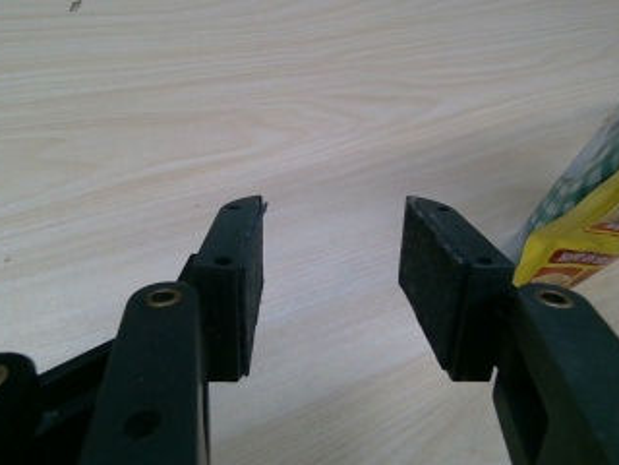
Roughly how far is the point at column 0, row 442 from the point at column 126, row 326 in the actual scene? [inches] Tell me briefly. -> Roughly 0.8 in.
What's the camera's distance to the point at column 8, row 266? [inches] Tell me briefly. -> Roughly 6.0 in.
Next: depth of the point at column 204, row 47 minus depth of the point at column 0, row 442. [inches] Tell me briefly. -> Roughly 8.1 in farther from the camera.
Camera-to-point at column 165, row 322 range? [inches] Answer in a sentence. -> I'd estimate 2.6 in.
Need depth of the point at column 126, row 326 from the camera. [inches] Answer in a sentence. -> It's 2.6 in away.
is the point at column 293, row 233 nearer to camera compared to the point at column 432, row 266 -> no
How far is it from the point at column 293, row 233 over to the point at column 204, row 47? [inches] Tell me briefly. -> 5.8 in
